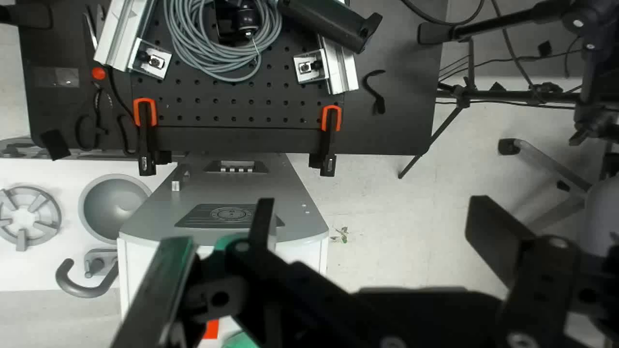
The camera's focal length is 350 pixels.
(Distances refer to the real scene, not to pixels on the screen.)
Measured point to point, the spot at pixel (255, 109) and the spot at pixel (178, 139) are 12.1 cm apart.
The scene depth at the spot at pixel (178, 139) is 52.3 cm.
Between the spot at pixel (420, 174) and the spot at pixel (139, 265), the distance is 110.7 cm.
